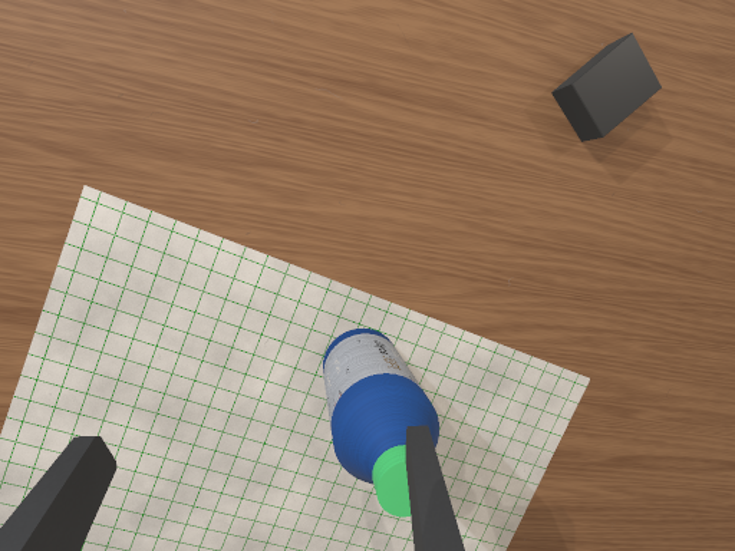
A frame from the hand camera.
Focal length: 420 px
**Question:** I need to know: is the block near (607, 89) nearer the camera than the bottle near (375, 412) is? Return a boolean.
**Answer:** False

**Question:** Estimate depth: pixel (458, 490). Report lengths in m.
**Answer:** About 0.388m.

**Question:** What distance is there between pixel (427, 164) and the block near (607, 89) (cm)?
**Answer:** About 14.5cm.

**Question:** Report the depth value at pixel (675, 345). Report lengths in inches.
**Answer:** About 15.7in.

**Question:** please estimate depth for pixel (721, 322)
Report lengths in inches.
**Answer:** About 15.9in.

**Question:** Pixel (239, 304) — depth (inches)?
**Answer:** About 12.8in.

